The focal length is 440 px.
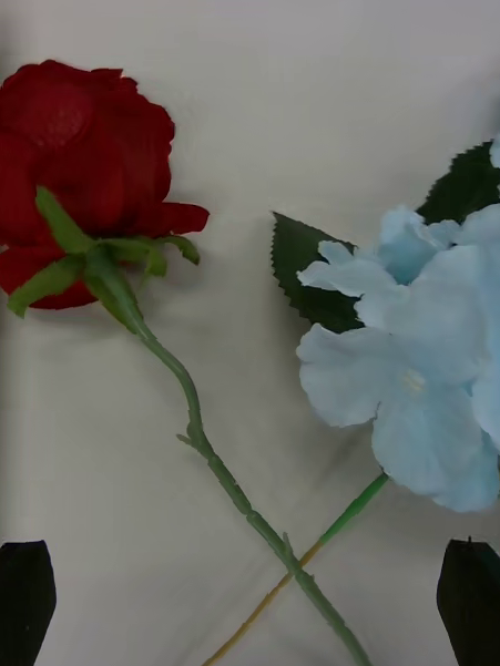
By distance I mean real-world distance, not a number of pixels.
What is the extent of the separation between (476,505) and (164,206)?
5.95 inches

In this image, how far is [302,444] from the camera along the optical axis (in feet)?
0.690

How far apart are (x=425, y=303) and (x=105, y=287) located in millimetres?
121

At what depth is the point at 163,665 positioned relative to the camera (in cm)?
18.9

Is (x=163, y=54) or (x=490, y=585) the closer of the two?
(x=490, y=585)

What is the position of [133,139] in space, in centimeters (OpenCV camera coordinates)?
(-4.2, -7.0, 15.7)

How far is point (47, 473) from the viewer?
0.190 m

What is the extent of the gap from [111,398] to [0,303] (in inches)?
2.59

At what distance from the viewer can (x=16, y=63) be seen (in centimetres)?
20.8

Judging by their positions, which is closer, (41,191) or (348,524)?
(41,191)

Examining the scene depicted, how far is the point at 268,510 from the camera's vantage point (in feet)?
0.670

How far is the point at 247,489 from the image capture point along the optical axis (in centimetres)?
20.4

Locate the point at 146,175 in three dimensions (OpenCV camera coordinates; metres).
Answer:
(-0.039, -0.059, 0.163)

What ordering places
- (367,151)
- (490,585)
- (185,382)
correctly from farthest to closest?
(367,151) → (185,382) → (490,585)

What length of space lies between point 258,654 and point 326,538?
0.060 metres

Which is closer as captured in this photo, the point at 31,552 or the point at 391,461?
the point at 31,552

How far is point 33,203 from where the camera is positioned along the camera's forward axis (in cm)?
14.5

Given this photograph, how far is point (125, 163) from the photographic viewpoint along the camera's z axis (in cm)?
15.3

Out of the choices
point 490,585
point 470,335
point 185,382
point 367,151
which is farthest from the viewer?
point 367,151

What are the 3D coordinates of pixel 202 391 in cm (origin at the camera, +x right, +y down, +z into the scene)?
(-2.3, 2.8, 20.5)

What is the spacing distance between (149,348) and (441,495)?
5.31 inches

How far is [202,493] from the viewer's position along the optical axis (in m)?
0.200

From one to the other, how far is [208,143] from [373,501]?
0.646 ft
